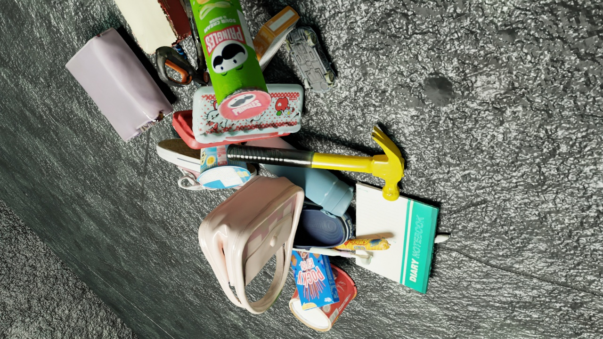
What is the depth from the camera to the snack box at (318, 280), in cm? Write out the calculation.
Opposite edges: (296, 250), (310, 309)
True span across the line of sight ≈ 12.8 cm
Span in the image = √((310 - 296)² + (309 - 250)²) = 61 px
Focal length ≈ 430 px
Distance = focal length × true span / span in the image = 430 × 12.8 / 61 = 90.2 cm
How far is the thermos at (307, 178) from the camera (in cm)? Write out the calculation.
Opposite edges: (249, 141), (347, 209)
True span across the line of sight ≈ 21.8 cm
Span in the image = √((347 - 249)² + (209 - 141)²) = 119 px
Distance = focal length × true span / span in the image = 430 × 21.8 / 119 = 78.8 cm
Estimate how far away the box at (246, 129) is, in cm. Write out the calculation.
Opposite edges: (192, 118), (301, 113)
True span across the line of sight ≈ 16.9 cm
Span in the image = √((301 - 192)² + (118 - 113)²) = 109 px
Distance = focal length × true span / span in the image = 430 × 16.9 / 109 = 66.7 cm
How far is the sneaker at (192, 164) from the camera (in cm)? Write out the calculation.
Opposite edges: (158, 143), (253, 177)
True span across the line of sight ≈ 21.7 cm
Span in the image = √((253 - 158)² + (177 - 143)²) = 101 px
Distance = focal length × true span / span in the image = 430 × 21.7 / 101 = 92.4 cm
